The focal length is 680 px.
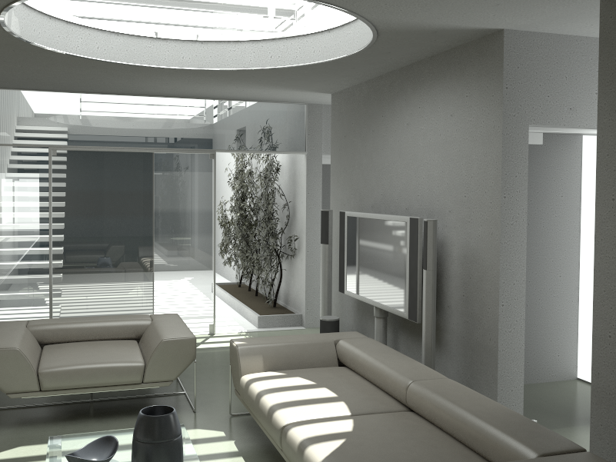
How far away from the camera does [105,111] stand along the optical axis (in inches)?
290

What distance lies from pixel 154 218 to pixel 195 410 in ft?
9.90

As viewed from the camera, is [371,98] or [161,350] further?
[371,98]

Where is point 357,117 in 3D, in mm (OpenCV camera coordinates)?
(480, -1111, 6636)

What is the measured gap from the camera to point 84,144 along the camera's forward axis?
7.33 metres

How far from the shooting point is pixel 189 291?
25.4ft

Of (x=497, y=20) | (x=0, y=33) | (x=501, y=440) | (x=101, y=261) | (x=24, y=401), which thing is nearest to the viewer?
(x=501, y=440)

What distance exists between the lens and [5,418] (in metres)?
4.92

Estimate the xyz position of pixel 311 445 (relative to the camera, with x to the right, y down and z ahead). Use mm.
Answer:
(18, 1045, 3351)

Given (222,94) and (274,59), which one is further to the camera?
(222,94)

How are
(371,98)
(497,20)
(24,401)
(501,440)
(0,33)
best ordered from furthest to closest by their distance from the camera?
(371,98) > (24,401) > (0,33) > (497,20) > (501,440)

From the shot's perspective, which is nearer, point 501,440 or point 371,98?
point 501,440

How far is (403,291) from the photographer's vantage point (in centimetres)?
523

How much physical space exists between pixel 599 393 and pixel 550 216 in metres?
1.48

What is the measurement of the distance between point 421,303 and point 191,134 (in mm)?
3787

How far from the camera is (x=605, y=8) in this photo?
11.5ft

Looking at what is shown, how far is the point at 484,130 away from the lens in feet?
15.0

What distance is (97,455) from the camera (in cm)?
366

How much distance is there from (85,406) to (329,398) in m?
2.18

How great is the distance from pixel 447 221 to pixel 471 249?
36 cm

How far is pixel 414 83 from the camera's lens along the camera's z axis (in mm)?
5490

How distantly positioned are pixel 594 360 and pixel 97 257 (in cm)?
537

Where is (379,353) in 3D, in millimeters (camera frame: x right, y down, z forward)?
(474, 809, 4545)
